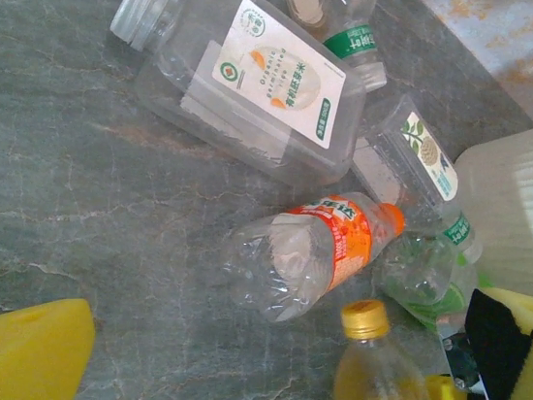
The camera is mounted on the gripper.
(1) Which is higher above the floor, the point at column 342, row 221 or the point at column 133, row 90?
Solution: the point at column 342, row 221
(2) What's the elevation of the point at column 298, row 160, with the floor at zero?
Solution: 4.5 cm
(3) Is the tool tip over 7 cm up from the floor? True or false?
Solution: true
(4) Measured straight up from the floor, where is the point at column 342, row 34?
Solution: 4.0 cm
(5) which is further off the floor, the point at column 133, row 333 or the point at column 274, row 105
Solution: the point at column 274, row 105
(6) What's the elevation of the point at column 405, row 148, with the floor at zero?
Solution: 5.6 cm
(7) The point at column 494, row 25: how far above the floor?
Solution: 4.0 cm
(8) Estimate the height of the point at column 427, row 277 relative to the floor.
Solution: 5.1 cm
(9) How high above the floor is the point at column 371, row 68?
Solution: 4.7 cm
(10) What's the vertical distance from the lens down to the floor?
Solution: 22.5 cm
